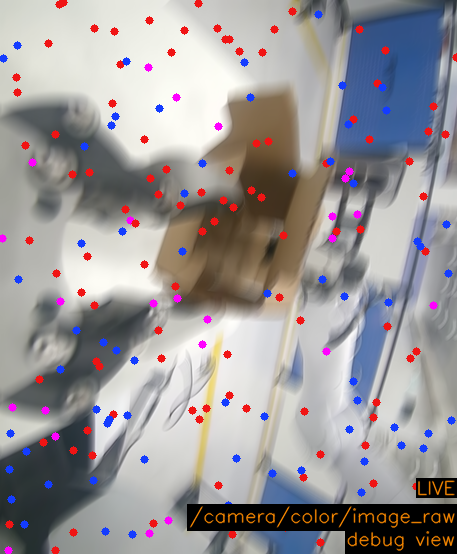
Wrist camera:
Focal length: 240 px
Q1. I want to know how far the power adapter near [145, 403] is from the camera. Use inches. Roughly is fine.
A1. 49 in

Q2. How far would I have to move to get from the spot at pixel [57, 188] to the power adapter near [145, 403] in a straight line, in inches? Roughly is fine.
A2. 56 in

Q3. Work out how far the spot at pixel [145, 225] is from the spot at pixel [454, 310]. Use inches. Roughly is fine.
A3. 276 in

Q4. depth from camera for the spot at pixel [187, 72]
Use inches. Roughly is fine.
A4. 13 in

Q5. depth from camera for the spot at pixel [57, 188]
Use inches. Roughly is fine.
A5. 2 in

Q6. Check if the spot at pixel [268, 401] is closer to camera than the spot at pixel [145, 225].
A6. no

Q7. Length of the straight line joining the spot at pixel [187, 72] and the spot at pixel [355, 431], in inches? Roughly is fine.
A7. 26 in

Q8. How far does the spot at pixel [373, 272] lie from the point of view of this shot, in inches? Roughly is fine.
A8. 105 in

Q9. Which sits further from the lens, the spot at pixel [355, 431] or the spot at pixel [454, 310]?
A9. the spot at pixel [454, 310]

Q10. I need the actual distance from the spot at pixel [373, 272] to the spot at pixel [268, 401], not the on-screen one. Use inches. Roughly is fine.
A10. 82 in

